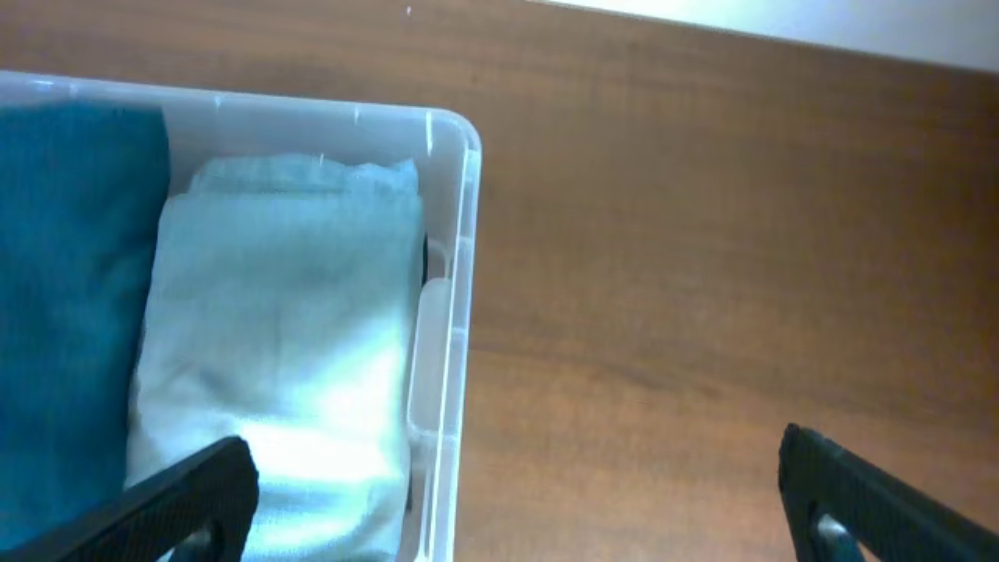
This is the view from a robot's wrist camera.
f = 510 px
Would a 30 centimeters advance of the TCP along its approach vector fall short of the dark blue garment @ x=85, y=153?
No
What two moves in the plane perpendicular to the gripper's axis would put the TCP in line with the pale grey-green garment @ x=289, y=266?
Left by 11.3 centimeters; down by 3.6 centimeters
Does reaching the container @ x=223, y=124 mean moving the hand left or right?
Left
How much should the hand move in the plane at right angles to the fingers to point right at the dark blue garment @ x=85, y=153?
Left by 22.1 centimeters; up by 2.1 centimeters
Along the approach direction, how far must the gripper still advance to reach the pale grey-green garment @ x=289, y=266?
18.0 centimeters
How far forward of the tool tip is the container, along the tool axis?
24.4 centimeters
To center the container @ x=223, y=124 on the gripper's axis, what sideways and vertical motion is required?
Left by 16.6 centimeters; up by 3.0 centimeters
